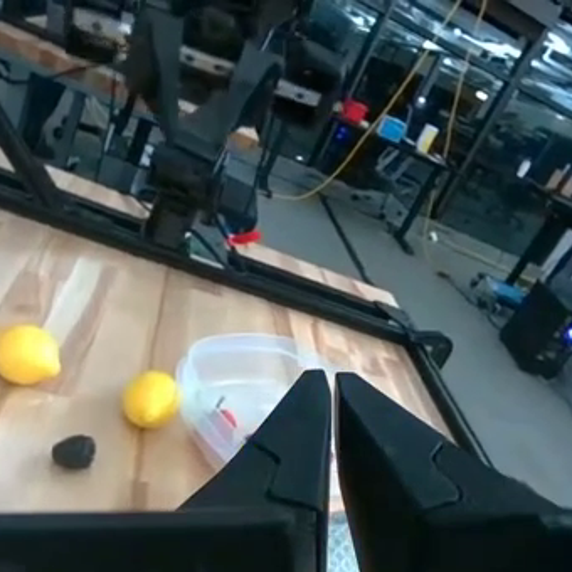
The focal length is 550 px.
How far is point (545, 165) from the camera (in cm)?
481.2
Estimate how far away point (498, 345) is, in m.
3.72
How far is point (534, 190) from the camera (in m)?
4.44
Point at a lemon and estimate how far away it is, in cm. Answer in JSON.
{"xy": [22, 347], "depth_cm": 39.5}
